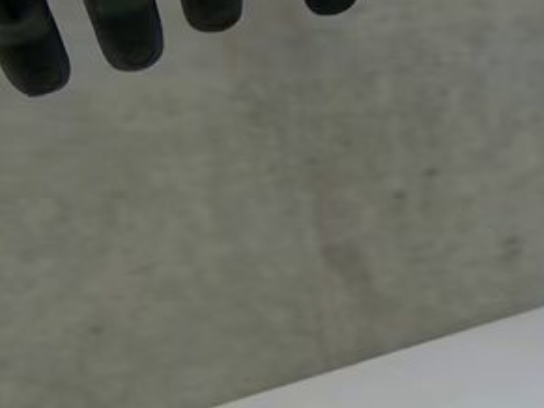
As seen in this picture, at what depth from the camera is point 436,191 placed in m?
0.725

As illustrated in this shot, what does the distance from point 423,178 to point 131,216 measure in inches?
10.99

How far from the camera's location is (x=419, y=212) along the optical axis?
72.3 centimetres

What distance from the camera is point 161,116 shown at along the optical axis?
66.9cm

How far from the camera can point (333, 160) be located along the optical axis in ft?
2.304

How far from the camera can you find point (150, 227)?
0.670 metres

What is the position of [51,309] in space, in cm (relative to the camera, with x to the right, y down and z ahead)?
(-19.0, 9.3, 65.6)

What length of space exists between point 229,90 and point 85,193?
15.5 centimetres

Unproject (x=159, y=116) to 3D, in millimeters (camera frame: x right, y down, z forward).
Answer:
(-95, -74, 668)

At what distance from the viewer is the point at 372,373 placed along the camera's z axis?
2.210ft

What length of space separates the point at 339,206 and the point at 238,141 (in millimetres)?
112

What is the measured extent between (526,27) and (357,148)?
216 mm

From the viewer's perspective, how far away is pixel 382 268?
2.349 feet

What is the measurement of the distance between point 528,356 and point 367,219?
0.656ft

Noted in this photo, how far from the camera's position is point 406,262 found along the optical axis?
0.722m

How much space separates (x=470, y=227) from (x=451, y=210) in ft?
0.091

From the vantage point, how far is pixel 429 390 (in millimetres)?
600

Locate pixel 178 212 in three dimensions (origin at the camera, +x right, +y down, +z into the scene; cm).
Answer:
(-8.2, 0.9, 67.5)
